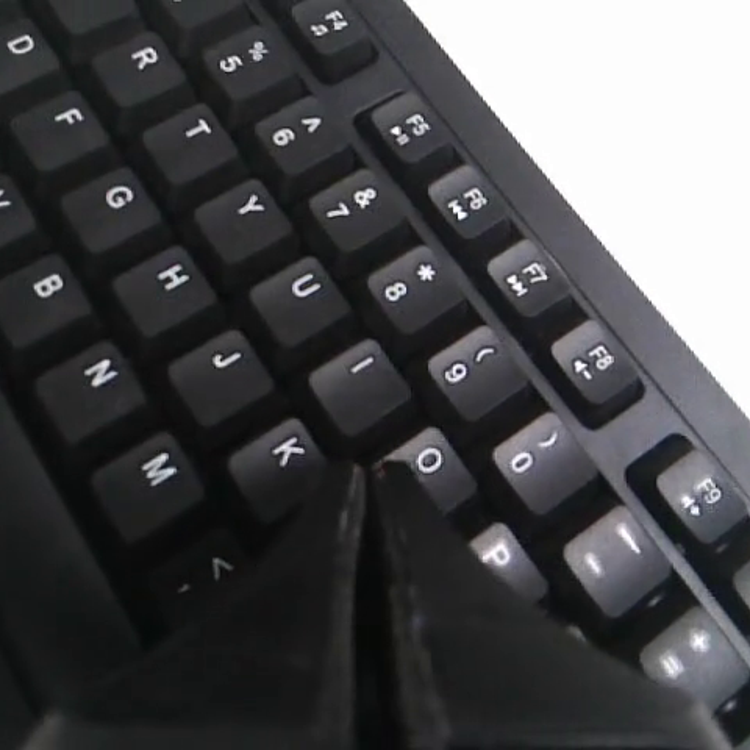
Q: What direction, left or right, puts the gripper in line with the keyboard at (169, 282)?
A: Left.
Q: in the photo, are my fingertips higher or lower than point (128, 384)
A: Lower.
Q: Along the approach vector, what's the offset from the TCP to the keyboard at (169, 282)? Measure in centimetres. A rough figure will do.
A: About 3 centimetres.
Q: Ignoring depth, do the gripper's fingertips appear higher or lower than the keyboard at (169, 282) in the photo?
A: Lower.
